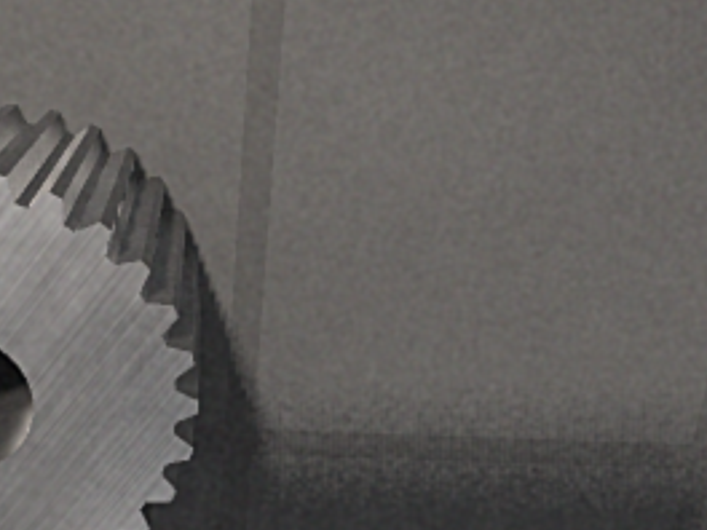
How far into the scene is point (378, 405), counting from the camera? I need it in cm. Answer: 9.3
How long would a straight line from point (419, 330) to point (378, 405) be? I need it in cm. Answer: 0.8
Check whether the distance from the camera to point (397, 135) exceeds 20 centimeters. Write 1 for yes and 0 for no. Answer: 0
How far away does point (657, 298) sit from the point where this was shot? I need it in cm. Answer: 9.4
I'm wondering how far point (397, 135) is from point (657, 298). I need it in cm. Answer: 2.9
